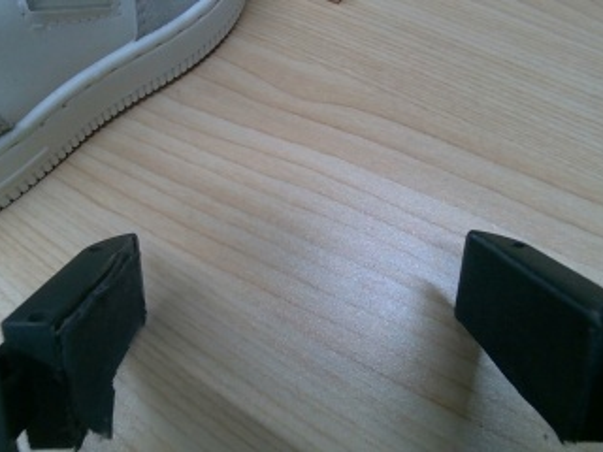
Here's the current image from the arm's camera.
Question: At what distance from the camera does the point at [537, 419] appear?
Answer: 9.5 centimetres, roughly.

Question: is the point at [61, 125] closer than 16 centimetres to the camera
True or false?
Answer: true

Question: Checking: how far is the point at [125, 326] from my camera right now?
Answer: Approximately 7.6 centimetres.

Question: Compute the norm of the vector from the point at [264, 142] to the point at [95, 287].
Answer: Approximately 7.7 centimetres.

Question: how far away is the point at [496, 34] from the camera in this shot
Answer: About 16.2 centimetres from the camera.

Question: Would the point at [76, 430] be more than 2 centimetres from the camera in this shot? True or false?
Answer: true

